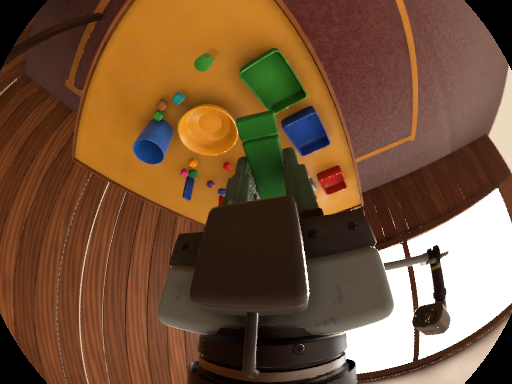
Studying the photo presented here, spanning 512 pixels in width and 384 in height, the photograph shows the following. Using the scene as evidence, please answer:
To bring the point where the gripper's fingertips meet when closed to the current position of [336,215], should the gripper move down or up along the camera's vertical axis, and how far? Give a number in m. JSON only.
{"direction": "down", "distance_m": 0.036}

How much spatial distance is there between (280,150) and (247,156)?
2.7 cm

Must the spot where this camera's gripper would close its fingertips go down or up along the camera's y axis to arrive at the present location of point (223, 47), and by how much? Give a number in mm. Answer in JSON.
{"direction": "up", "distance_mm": 245}

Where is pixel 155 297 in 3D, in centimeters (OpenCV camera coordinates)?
(-81.0, 85.0, 102.5)

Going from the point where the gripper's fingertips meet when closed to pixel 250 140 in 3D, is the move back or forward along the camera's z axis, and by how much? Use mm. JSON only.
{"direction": "back", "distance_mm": 28}

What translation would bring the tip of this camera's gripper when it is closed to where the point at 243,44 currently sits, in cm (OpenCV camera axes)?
(-3.4, -24.8, 7.7)

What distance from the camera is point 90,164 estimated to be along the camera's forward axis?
44.2 cm

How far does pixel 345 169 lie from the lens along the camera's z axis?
0.553 metres

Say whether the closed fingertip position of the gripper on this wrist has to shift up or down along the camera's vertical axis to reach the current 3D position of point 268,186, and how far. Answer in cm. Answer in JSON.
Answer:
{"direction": "down", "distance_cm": 2.0}

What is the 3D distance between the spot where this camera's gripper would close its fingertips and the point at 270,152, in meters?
0.025

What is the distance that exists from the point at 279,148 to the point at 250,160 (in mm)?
26

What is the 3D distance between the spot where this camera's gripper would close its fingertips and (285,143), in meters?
0.325

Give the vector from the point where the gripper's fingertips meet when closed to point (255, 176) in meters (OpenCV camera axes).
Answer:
(-0.012, 0.012, -0.007)

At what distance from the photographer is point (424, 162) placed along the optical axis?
152.1 centimetres

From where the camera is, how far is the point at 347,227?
0.063 m

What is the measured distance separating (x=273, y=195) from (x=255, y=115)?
0.077 meters

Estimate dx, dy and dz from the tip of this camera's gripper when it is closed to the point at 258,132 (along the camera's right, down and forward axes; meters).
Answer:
(-0.009, -0.019, -0.033)

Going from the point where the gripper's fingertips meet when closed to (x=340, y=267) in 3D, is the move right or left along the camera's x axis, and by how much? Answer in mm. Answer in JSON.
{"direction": "right", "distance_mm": 19}

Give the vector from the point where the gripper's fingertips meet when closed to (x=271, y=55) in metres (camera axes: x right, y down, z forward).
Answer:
(0.018, -0.234, 0.095)

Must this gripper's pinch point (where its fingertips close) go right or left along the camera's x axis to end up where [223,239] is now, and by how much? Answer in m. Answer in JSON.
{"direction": "left", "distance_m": 0.021}
